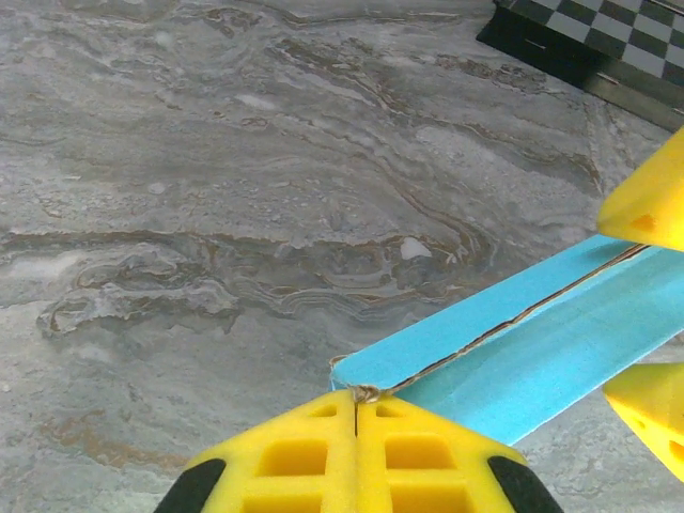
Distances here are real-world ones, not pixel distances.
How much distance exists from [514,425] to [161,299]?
0.663 feet

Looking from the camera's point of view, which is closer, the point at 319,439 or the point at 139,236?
the point at 319,439

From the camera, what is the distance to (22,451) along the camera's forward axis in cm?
19.3

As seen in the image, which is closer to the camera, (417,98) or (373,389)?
(373,389)

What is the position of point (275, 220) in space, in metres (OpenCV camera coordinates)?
(-0.049, -0.025, 0.285)

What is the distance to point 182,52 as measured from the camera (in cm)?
36.2

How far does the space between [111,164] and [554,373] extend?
0.294 metres

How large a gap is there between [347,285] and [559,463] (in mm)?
156

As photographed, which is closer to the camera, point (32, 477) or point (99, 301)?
point (32, 477)

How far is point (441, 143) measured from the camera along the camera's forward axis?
354 mm

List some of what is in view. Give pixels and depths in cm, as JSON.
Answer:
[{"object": "paper box", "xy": [513, 342], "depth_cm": 11.9}]

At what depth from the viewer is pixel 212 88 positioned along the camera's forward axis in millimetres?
344

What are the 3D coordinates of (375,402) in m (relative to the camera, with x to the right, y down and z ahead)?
(0.006, 0.029, 0.083)

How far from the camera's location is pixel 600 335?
13.0 cm

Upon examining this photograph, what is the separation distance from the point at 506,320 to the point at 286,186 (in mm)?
216

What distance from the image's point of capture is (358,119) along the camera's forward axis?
35.4 centimetres

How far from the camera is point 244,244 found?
0.271 meters

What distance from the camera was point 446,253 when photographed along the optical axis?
29.4 cm
